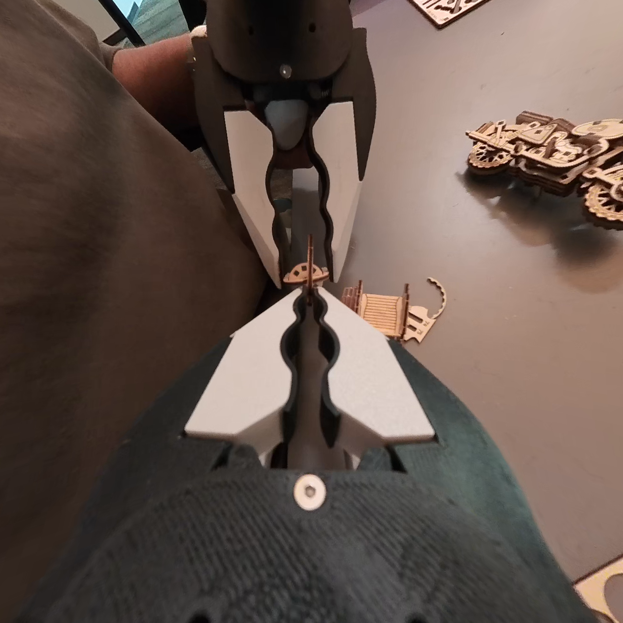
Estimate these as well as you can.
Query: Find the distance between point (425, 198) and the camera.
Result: Somewhere near 22 cm.
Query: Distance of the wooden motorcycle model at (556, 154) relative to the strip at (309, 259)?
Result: The distance is about 16 cm.
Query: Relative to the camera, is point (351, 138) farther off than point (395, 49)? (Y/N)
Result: N
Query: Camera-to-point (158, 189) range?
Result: The depth is 20 cm.
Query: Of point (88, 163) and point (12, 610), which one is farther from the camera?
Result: Point (88, 163), by depth.
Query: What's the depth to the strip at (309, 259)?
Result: Somewhere near 16 cm.
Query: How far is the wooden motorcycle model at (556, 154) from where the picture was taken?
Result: Approximately 16 cm.
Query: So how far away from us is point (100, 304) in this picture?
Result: Somewhere near 15 cm.
